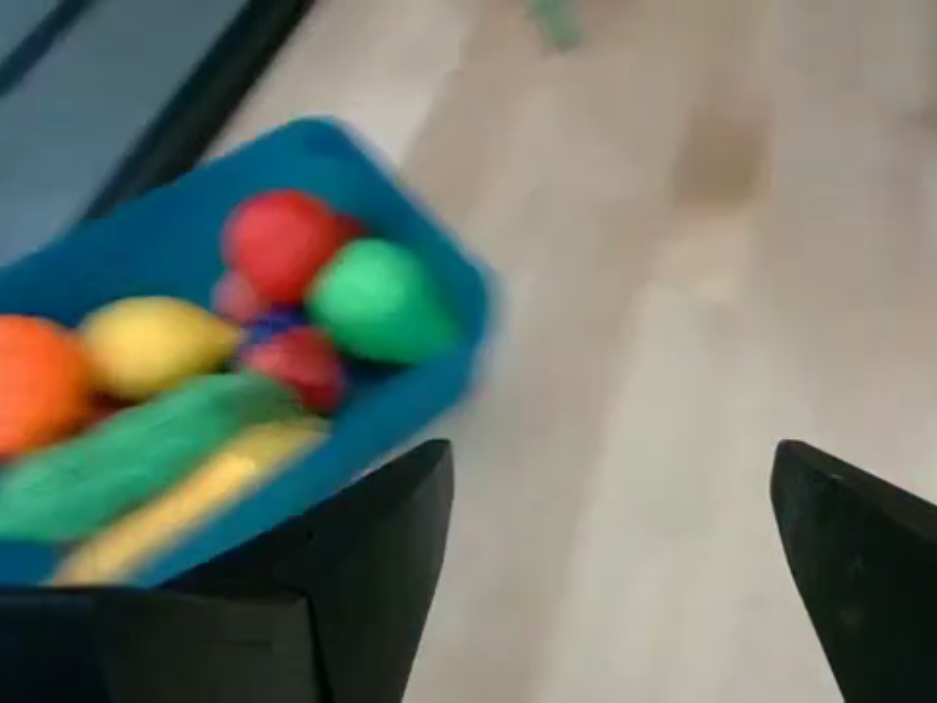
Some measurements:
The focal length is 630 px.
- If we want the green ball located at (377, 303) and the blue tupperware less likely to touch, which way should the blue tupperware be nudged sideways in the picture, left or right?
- Left
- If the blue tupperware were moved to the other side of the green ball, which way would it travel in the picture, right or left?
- Right
